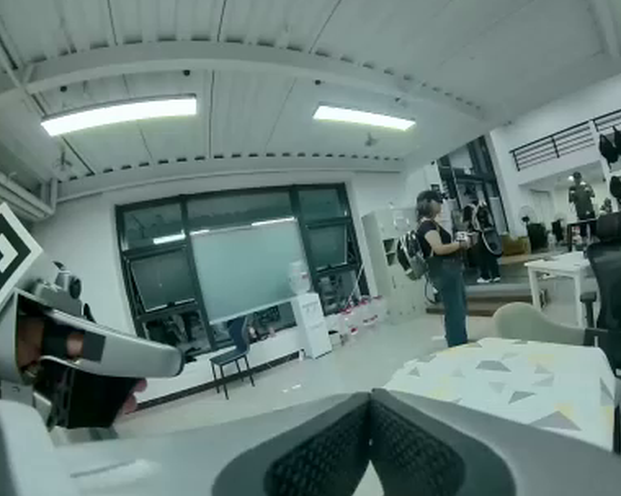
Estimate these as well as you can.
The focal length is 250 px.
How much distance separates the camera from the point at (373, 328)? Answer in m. around 3.62 m
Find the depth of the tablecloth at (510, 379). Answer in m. around 0.45 m
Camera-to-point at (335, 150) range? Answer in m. around 3.87 m
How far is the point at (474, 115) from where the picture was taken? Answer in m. around 2.74 m
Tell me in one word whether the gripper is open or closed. Closed
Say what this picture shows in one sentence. A wide-angle view of a bright, white-walled indoor workspace, with a gripper in the foreground and a few people standing in the background.
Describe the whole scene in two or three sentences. A large room with a white ceiling and two long lights has dark-framed windows, a water dispenser and a dark chair along the far wall. On the right, a person wearing a backpack stands beyond a table with a geometric-patterned cover, and other people are further back. The gripper's jaws are at the bottom, and part of a hand holding a grey device with a black-and-white marker is at the left.
